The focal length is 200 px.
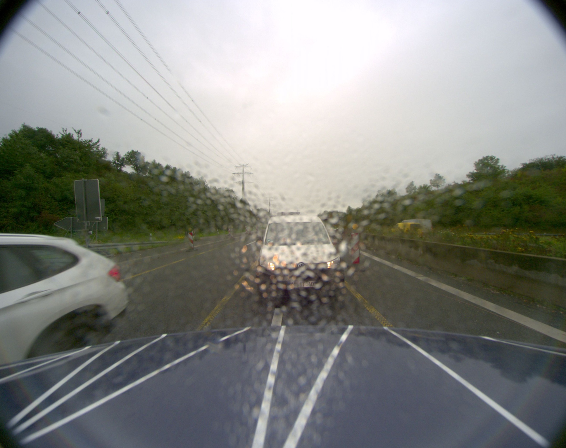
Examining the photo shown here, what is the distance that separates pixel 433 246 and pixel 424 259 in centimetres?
51

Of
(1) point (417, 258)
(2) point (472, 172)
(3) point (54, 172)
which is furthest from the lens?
(2) point (472, 172)

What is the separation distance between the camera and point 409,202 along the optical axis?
6090 centimetres

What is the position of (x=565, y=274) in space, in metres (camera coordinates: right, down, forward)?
(4.65, 0.79, 3.28)

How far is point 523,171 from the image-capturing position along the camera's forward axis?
47858 millimetres

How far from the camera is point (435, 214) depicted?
4729cm

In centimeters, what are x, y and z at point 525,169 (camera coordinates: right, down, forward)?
(6780, -1588, 5576)

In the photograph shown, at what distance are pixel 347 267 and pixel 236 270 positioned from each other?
13.6 feet

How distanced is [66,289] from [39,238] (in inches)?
1152

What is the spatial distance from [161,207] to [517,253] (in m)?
38.3

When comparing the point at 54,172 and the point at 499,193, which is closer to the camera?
the point at 54,172

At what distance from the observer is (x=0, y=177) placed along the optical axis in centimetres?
2399

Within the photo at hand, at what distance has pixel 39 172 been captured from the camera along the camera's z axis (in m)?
23.8

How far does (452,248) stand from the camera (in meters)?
6.38

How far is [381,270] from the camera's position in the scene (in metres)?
6.12

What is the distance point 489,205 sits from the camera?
4024 cm

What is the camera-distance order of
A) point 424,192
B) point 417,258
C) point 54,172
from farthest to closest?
1. point 424,192
2. point 54,172
3. point 417,258

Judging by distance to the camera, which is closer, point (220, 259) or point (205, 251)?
point (220, 259)

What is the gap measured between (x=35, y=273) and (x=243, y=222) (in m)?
61.9

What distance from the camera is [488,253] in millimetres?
5005

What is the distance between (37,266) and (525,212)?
57.3 m

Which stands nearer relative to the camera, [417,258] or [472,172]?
[417,258]

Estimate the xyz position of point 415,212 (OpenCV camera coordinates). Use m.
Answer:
(35.54, -3.66, 53.90)
